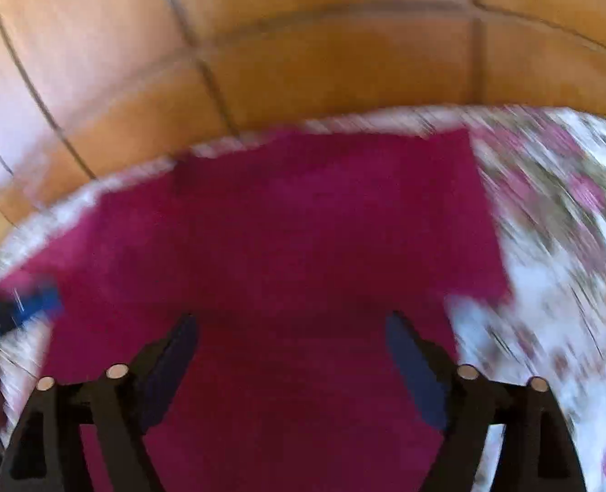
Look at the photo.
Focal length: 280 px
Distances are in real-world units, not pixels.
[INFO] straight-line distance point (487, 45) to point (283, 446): 491 millimetres
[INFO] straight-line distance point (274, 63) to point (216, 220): 245 millimetres
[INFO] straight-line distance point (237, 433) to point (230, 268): 118 millimetres
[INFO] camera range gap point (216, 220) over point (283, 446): 100 millimetres
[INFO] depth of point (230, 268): 204 millimetres
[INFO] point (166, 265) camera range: 221 millimetres
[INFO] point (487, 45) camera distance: 250 millimetres
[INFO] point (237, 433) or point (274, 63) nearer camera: point (237, 433)
